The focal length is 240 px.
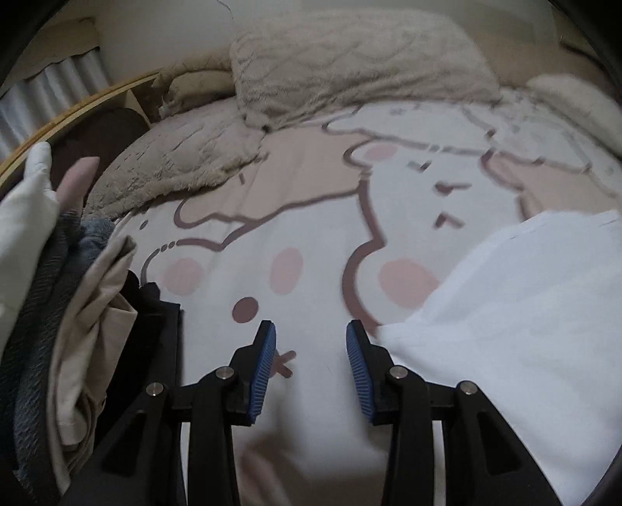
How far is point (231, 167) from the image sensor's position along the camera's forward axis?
1.099ft

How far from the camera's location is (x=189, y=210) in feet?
1.01

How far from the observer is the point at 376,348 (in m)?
0.09

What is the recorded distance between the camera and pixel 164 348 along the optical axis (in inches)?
6.16

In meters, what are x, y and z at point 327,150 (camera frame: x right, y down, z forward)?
(0.027, -0.163, 0.312)

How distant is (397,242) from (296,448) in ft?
0.55

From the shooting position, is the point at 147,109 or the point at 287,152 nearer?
the point at 287,152

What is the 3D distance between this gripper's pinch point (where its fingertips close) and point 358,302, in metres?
0.05

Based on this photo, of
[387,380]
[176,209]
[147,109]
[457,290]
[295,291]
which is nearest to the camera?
[387,380]

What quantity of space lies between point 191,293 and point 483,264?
25.9 centimetres

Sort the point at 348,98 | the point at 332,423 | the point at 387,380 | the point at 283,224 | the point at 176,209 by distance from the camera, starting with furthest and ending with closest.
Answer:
the point at 348,98
the point at 176,209
the point at 283,224
the point at 332,423
the point at 387,380

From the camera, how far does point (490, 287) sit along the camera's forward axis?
13.3cm

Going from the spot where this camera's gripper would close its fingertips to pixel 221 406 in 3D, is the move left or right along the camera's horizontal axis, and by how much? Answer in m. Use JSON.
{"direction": "left", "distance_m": 0.027}

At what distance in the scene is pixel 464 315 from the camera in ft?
0.43

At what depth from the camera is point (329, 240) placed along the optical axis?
0.20 metres

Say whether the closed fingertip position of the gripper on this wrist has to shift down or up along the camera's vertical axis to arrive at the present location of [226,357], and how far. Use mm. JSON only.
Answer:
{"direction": "down", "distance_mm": 35}

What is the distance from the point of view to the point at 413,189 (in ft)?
0.70

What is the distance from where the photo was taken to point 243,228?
0.25 meters

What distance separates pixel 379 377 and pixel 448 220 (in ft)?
0.53

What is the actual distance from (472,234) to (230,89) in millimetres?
658

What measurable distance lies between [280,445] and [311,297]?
0.351 ft

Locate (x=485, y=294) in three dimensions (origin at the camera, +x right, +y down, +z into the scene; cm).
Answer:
(12.4, 2.1, 13.2)

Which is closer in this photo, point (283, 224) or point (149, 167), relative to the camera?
point (283, 224)

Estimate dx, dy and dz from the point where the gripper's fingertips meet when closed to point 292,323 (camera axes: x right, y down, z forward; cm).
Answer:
(-1.1, 0.7, 3.5)

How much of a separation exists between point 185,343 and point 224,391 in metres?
0.14

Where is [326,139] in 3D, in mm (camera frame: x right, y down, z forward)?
(28, -195, 336)

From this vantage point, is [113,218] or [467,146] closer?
[467,146]
